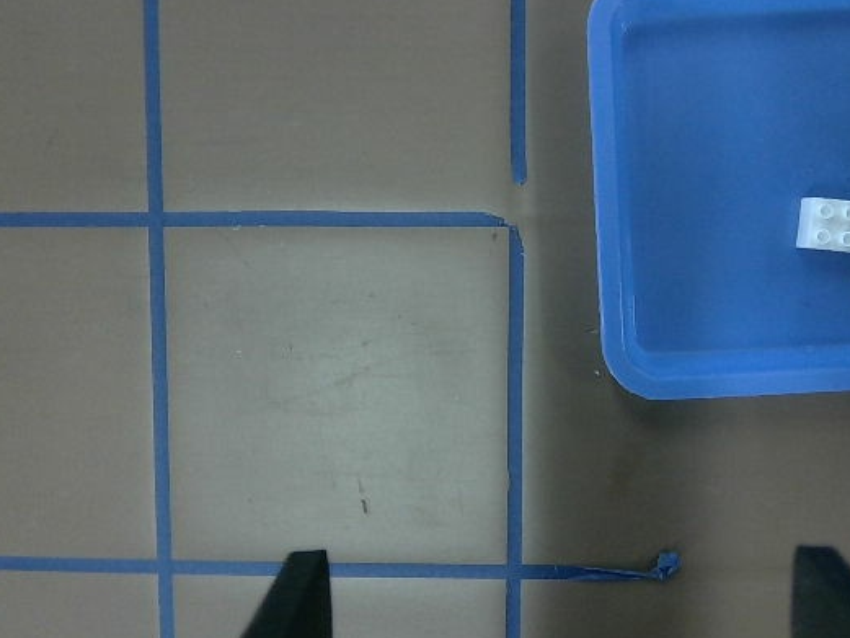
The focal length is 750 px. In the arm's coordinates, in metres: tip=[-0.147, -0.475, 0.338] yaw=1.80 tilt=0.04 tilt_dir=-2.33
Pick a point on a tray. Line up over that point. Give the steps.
Tray: pixel (757, 85)
Where the gripper would land: (538, 334)
Offset right in the picture ≈ 0.143 m
Offset up in the picture ≈ 0.162 m
Picture right, in the arm's axes = (cos(yaw), sin(yaw)) = (cos(1.80), sin(1.80)) = (-0.227, 0.974)
Picture up, in the arm's axes = (-sin(yaw), cos(yaw)) = (-0.974, -0.227)
Move = offset right · picture right + offset up · picture up = 0.143 · (-0.227, 0.974) + 0.162 · (-0.974, -0.227) = (-0.190, 0.103) m
New position = tip + move = (-0.147, -0.475) + (-0.190, 0.103) = (-0.337, -0.372) m
Length of the move = √((-0.190)² + 0.103²) = 0.216 m
Lined up before the move (within 0.02 m)? 0.216 ≥ 0.02, so no
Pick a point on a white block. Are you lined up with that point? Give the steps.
White block: pixel (837, 225)
Where the gripper would land: (538, 334)
Offset right in the picture ≈ 0.189 m
Offset up in the picture ≈ 0.070 m
Picture right, in the arm's axes = (cos(yaw), sin(yaw)) = (cos(1.80), sin(1.80)) = (-0.227, 0.974)
Picture up, in the arm's axes = (-sin(yaw), cos(yaw)) = (-0.974, -0.227)
Move = offset right · picture right + offset up · picture up = 0.189 · (-0.227, 0.974) + 0.070 · (-0.974, -0.227) = (-0.111, 0.168) m
New position = tip + move = (-0.147, -0.475) + (-0.111, 0.168) = (-0.258, -0.307) m
Length of the move = √((-0.111)² + 0.168²) = 0.201 m
Lined up (within 0.02 m)? 0.201 ≥ 0.02, so no
